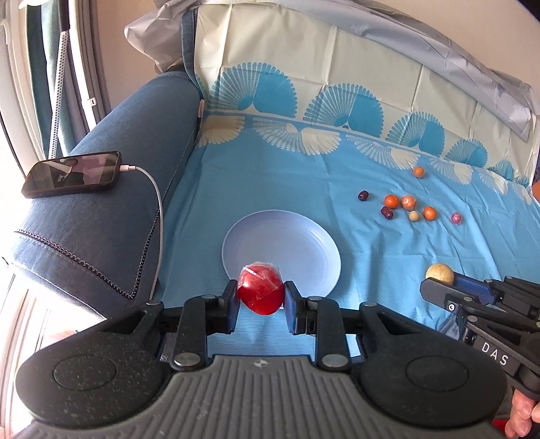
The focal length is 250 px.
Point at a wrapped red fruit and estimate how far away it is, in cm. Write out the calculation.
Location: (260, 291)
Opposite edges: (260, 262), (260, 314)
Apparent span = 314 - 262 = 52 px
True span: about 3.1 cm
Distance = focal length * true span / apparent span = 250 * 3.1 / 52 = 14.9 cm
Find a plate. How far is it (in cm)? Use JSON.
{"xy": [297, 236], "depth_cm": 45.8}
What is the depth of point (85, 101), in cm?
59.1
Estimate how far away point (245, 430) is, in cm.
3.7
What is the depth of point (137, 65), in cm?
75.6
